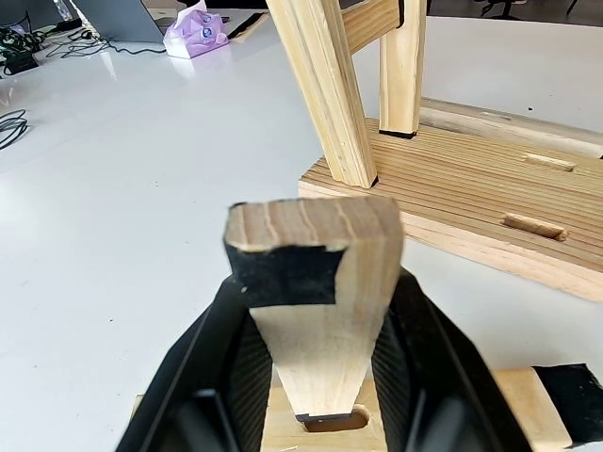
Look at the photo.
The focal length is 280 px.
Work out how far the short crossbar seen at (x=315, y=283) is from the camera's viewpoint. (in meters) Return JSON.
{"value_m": 0.058}
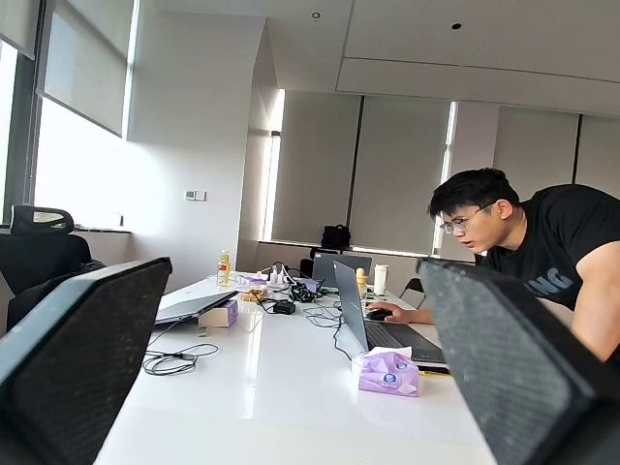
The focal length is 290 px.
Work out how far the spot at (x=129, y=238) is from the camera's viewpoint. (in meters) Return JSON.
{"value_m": 2.257}
